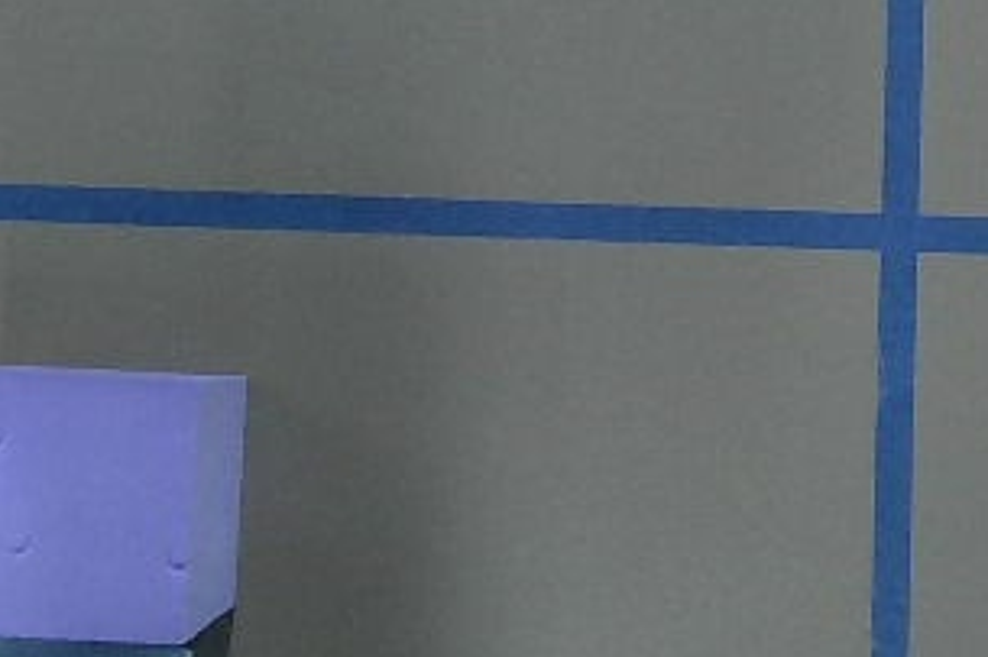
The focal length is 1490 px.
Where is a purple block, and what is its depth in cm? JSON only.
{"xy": [89, 487], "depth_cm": 34.6}
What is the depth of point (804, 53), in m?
0.411
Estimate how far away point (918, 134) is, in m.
0.409
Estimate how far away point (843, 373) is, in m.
0.404
